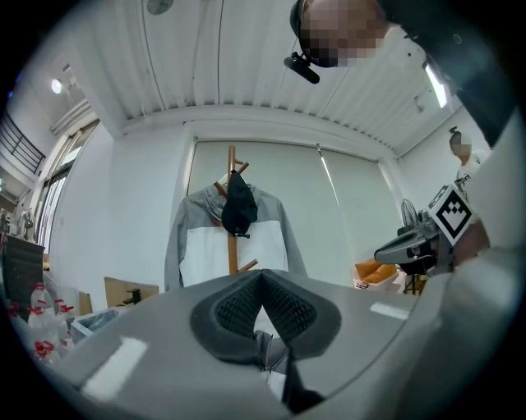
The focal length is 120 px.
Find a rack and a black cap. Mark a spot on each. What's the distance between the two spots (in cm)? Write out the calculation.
Rack: pixel (232, 255), depth ≈ 42.6 cm
Black cap: pixel (239, 209), depth ≈ 42.9 cm
Gap in the image plane ≈ 16.9 cm
Depth gap = 42.9 - 42.6 = 0.3 cm
Distance = √(gap in the image plane² + depth gap²) = √(16.9² + 0.3²) = 16.9 cm
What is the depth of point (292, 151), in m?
1.60
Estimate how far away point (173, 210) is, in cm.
85.0
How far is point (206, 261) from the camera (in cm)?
40.7
